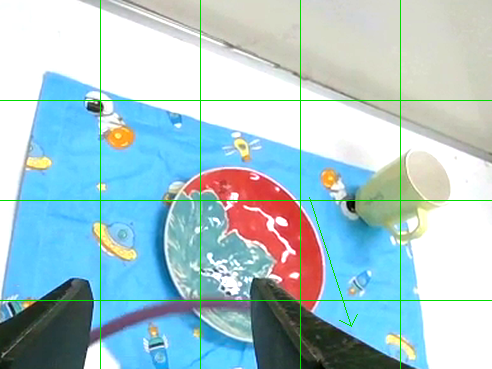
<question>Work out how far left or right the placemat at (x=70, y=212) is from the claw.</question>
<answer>left by 11.9 cm</answer>
